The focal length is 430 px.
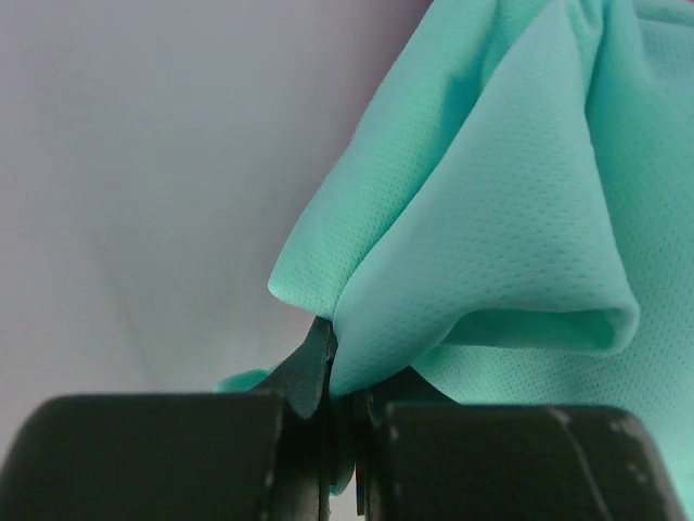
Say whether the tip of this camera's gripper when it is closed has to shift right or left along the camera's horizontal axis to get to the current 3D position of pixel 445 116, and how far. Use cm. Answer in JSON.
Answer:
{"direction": "right", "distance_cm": 2.9}

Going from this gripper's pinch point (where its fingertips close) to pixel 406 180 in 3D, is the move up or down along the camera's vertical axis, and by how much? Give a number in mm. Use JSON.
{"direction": "up", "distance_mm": 41}

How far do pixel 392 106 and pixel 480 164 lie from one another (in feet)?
0.137

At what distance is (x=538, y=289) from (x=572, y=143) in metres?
0.033

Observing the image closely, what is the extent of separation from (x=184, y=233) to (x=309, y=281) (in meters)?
0.059

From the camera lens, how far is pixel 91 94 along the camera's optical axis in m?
0.116

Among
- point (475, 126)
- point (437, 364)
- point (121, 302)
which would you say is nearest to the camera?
point (475, 126)

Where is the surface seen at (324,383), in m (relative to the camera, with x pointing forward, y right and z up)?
(0.082, -0.005, -0.023)

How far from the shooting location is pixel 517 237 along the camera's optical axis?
0.087m

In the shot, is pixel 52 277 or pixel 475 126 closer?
pixel 475 126

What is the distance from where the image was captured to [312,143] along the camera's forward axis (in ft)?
0.593

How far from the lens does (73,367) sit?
140 millimetres

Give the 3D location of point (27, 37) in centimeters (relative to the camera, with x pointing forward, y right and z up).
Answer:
(10.2, -7.9, 5.4)

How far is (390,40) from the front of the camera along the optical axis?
0.624 ft

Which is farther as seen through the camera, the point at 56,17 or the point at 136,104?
the point at 136,104

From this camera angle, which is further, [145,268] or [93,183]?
[145,268]

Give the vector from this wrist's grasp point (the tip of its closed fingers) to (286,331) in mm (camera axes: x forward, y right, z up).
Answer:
(65, -32, -16)

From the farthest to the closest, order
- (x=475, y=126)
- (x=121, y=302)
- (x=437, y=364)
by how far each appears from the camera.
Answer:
(x=121, y=302) > (x=437, y=364) > (x=475, y=126)

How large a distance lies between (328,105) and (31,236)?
116mm

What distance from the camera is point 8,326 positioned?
121 millimetres

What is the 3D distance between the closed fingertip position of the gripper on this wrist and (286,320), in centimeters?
7.0

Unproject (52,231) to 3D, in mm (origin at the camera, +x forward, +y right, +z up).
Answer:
(121, -86, 9)

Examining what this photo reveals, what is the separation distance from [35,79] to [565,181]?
12.9 centimetres

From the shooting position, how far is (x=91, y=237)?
12.9 centimetres

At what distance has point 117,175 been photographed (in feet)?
0.421

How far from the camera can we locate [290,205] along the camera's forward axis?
18.5 centimetres

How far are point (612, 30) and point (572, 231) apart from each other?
7.9cm
